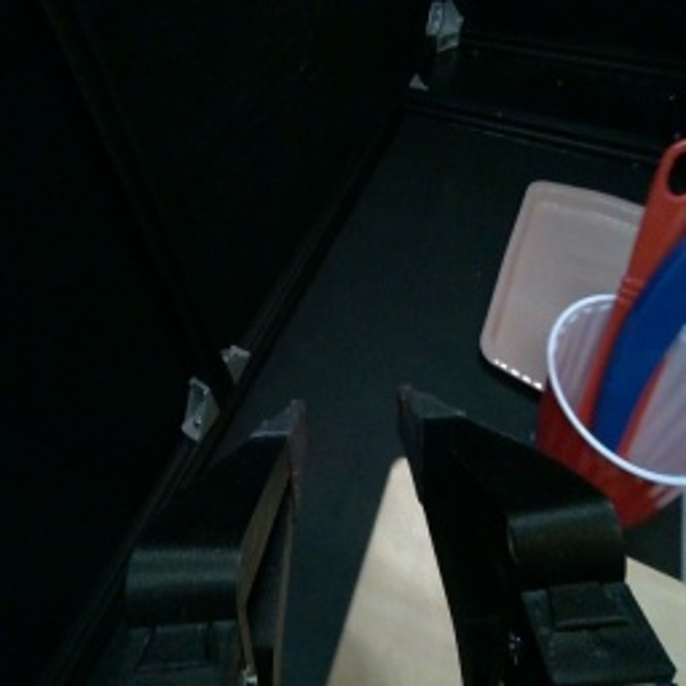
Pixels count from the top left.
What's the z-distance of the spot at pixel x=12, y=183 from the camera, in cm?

24 cm.

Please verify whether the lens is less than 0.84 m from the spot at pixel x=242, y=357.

Yes.

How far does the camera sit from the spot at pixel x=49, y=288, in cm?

27 cm.

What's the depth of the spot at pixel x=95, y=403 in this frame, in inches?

13 in.

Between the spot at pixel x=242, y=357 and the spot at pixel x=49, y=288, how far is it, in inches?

8 in.

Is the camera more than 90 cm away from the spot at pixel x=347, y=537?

No.

